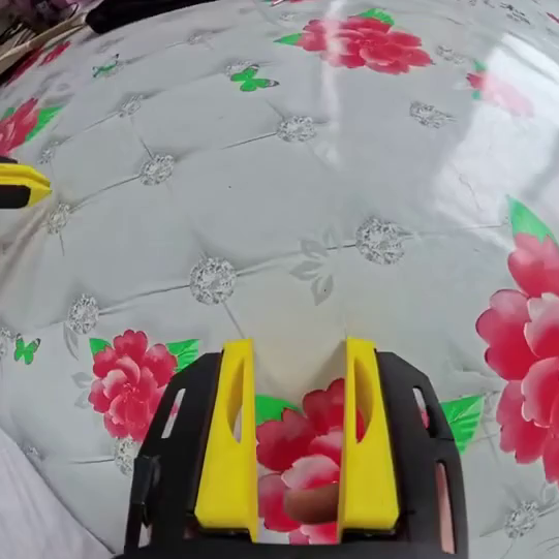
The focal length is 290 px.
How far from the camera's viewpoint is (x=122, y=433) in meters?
0.177

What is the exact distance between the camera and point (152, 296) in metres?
0.208

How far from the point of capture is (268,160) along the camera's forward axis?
0.236 metres

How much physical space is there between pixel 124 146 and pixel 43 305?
17.7cm

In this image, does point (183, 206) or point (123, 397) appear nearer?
point (123, 397)

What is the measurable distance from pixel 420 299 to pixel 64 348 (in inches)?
11.28

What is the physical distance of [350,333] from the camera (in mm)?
183

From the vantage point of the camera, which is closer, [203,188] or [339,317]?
[339,317]

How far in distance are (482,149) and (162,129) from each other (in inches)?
11.73

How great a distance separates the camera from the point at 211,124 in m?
0.258

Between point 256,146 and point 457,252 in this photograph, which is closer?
point 457,252

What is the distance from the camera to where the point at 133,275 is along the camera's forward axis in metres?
0.216

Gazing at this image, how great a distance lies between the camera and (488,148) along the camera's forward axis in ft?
0.712

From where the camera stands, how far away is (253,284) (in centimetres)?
20.1

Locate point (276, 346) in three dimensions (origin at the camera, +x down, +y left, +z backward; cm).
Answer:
(4.3, 0.2, -18.4)

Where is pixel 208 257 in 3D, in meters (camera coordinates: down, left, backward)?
(-0.017, 0.052, -0.212)

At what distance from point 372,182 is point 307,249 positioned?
0.252ft

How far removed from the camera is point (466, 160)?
0.705 ft

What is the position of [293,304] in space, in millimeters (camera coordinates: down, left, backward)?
(16, -10, -193)

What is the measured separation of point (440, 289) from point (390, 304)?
39mm

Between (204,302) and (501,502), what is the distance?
26.6 cm
